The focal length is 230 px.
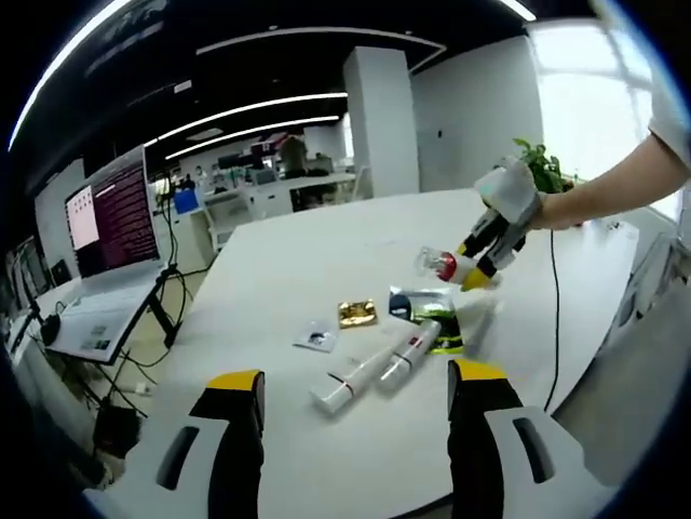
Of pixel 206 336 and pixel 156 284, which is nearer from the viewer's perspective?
pixel 156 284

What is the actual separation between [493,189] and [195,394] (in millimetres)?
499

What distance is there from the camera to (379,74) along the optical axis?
7.482 ft

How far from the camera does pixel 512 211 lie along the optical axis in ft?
0.75

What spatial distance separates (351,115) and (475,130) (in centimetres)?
177.8

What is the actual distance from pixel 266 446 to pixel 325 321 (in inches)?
9.16

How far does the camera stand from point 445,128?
2.88 meters

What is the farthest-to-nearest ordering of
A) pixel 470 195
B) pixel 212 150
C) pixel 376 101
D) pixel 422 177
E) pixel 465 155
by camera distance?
pixel 212 150 > pixel 422 177 > pixel 465 155 > pixel 376 101 > pixel 470 195

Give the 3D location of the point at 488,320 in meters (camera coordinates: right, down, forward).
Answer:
(0.234, 0.104, 0.327)

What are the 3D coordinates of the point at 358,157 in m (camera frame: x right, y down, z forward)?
(0.124, -1.449, 3.043)

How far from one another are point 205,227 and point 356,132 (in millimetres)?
2346

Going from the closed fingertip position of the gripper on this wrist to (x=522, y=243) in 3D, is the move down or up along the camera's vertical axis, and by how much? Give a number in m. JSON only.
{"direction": "up", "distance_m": 0.071}

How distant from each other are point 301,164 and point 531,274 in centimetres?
427.5

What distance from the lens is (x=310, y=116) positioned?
481.3 centimetres

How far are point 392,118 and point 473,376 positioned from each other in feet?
10.54

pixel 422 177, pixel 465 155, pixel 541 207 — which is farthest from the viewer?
pixel 422 177

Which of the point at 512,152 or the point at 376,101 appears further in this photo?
the point at 376,101

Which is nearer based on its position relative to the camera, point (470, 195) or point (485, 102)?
point (470, 195)

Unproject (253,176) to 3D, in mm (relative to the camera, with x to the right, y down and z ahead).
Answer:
(-1762, -1489, 3700)

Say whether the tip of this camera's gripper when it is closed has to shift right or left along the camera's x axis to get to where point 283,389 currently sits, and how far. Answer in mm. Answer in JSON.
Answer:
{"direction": "left", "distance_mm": 86}

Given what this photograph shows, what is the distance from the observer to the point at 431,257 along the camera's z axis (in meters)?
0.32

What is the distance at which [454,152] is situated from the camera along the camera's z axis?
9.562 ft

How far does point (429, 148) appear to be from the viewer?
338.8 centimetres

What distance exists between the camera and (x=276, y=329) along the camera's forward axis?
37.3 centimetres

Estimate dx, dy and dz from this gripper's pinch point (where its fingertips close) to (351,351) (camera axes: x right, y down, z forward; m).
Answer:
(0.004, 0.086, 0.193)

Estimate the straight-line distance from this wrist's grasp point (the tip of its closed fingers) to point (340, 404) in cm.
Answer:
15.3

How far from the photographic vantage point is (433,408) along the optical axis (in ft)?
0.70
